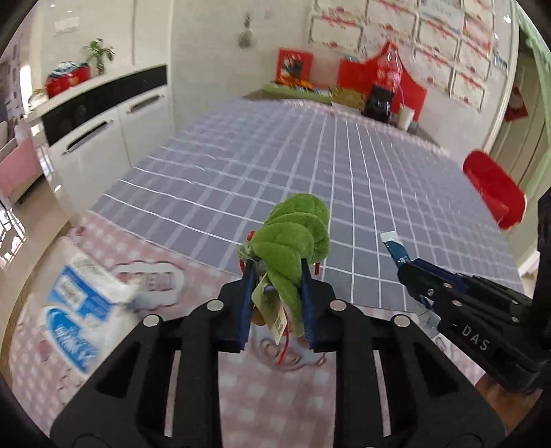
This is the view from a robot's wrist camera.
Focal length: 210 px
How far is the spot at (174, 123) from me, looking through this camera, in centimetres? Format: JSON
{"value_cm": 128.4}

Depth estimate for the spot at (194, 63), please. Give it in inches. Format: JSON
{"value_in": 38.6}

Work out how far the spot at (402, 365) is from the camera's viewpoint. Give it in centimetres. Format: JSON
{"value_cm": 4.4}

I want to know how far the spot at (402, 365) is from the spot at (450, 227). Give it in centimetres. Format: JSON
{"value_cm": 37.4}

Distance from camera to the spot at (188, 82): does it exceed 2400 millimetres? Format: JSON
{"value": false}

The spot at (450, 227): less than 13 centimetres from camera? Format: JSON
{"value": false}

